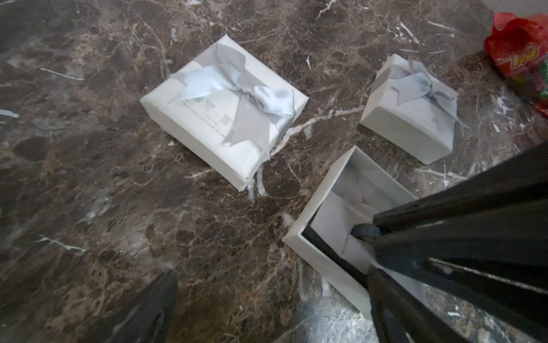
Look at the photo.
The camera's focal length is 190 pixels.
- the depth at the bowed lid near <411, 119>? (in centimeters) Number only.
= 16
- How far is the spot at <71, 246> from me, looking through this camera? (in centimeters) Number only.
= 11
- Could you estimate how far the spot at <108, 120> is from the camera? (in centimeters) Number only.
= 14
- From the camera's point of view, which is nearer: the spot at <435, 97> or the spot at <178, 306>?
= spot at <178, 306>
- How far back from the lens is the spot at <306, 48>? (in centimeters) Number only.
= 20
- how far is the spot at <108, 120> from the bowed lid near <411, 119> in real life
(in centimeters) Number only.
= 24
- How far off is the spot at <81, 39> from whoever took this picture? (in centimeters) Number only.
= 15
- What distance separates the spot at <332, 121> from the camera? (in centimeters) Number only.
= 18
